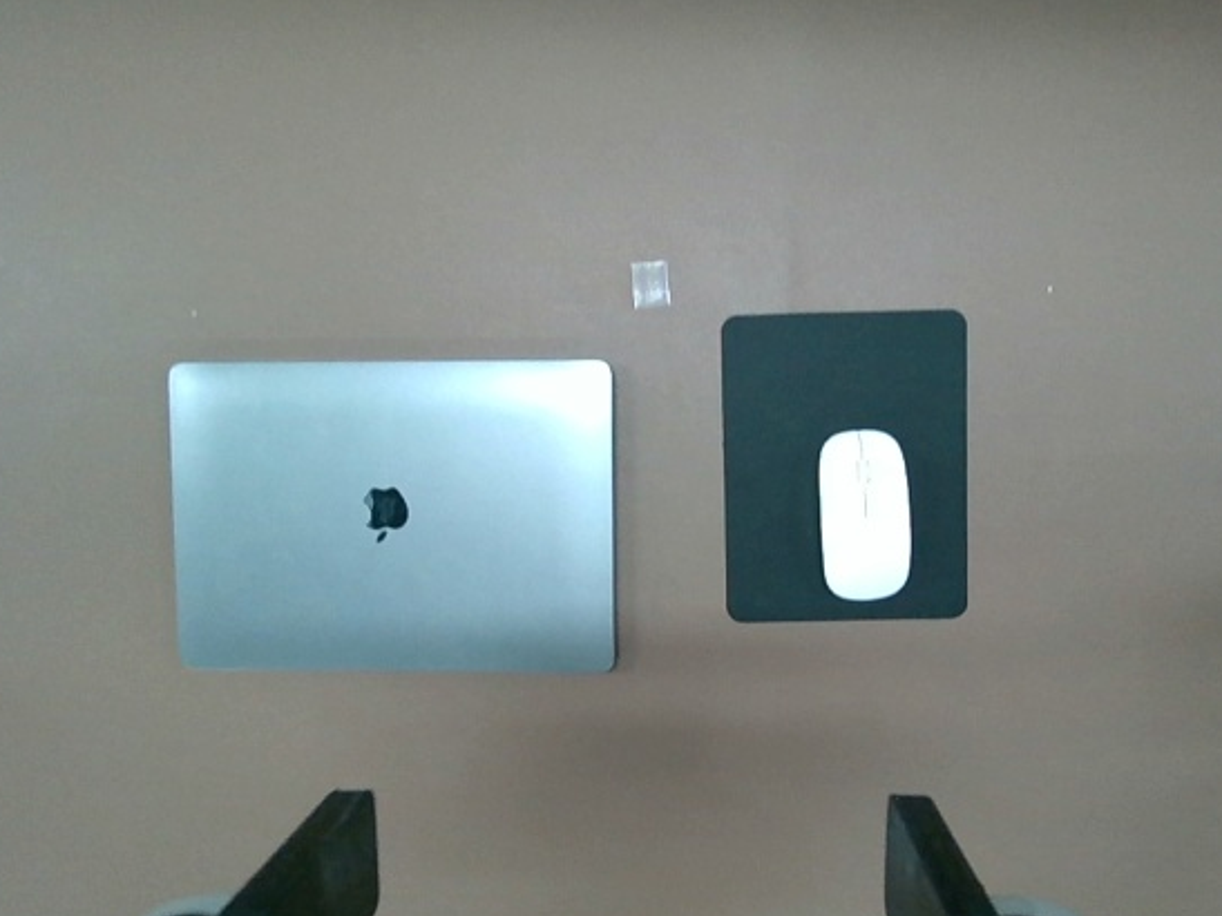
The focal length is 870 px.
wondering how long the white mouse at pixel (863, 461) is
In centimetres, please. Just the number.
11.3
